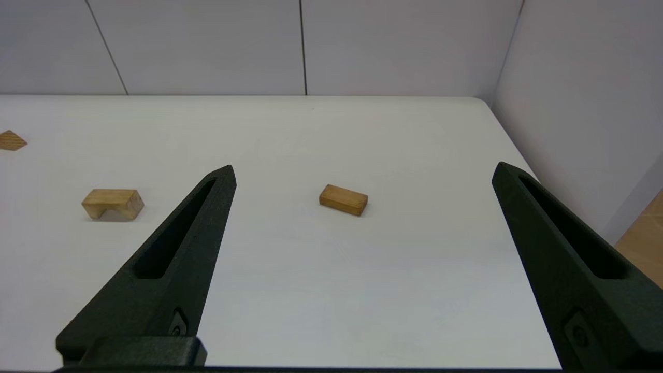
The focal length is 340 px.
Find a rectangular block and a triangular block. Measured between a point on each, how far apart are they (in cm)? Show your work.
Rectangular block: pixel (343, 199), depth: about 43.8 cm
Triangular block: pixel (11, 140), depth: about 58.2 cm
Offset in the image plane: about 58.4 cm
Depth offset = 58.2 - 43.8 = 14.4 cm
Distance = sqrt(offset in the image plane^2 + depth offset^2) = sqrt(58.4^2 + 14.4^2) = 60.1 cm
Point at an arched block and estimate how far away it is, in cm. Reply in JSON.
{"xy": [112, 203], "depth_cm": 41.5}
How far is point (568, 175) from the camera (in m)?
0.47
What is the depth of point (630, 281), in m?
0.07
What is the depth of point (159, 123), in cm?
63.4
